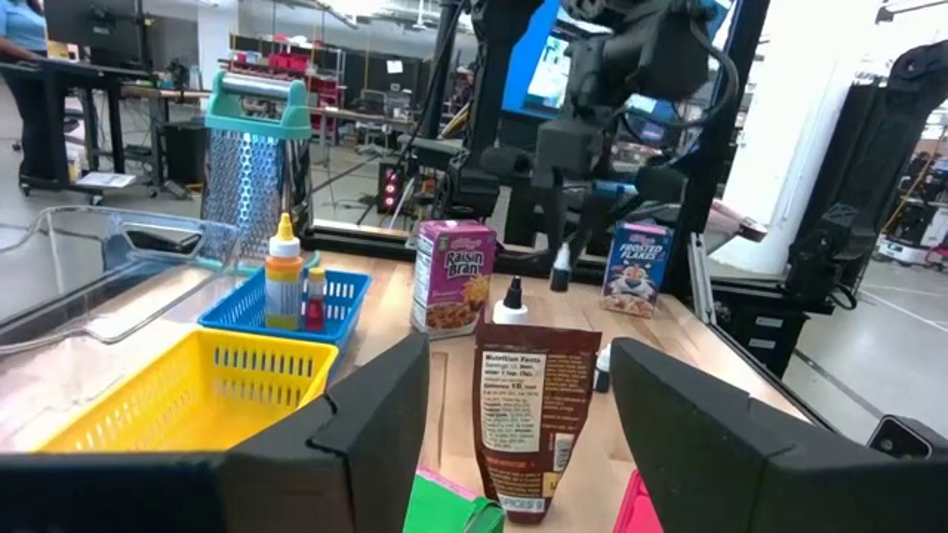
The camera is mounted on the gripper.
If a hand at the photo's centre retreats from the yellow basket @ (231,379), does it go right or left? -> right
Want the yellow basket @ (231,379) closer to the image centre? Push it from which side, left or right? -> left
